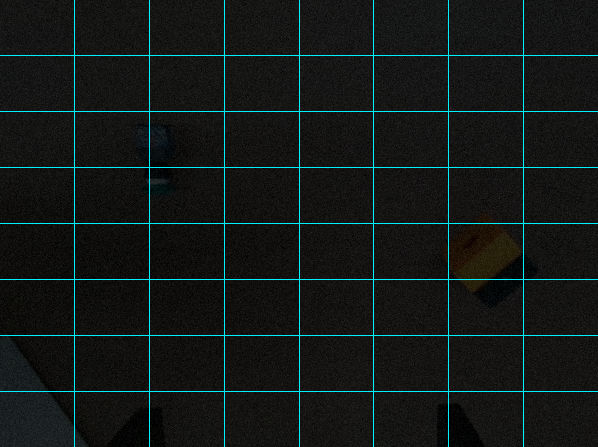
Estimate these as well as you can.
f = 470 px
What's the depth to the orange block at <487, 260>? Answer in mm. Approximately 494 mm.
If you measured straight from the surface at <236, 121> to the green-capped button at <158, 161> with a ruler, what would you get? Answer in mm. Approximately 99 mm.
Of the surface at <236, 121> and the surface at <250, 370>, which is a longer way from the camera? The surface at <250, 370>.
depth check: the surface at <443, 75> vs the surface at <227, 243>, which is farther The surface at <227, 243>.
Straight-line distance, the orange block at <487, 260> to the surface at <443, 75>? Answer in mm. Approximately 211 mm.
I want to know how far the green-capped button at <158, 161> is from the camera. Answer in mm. Approximately 543 mm.
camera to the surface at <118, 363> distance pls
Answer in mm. Approximately 658 mm.
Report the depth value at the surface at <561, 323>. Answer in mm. Approximately 590 mm.
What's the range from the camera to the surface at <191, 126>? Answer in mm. Approximately 549 mm.
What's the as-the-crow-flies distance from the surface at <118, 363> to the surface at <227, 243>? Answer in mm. Approximately 246 mm.
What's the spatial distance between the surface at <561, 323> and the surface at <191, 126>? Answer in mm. Approximately 535 mm.
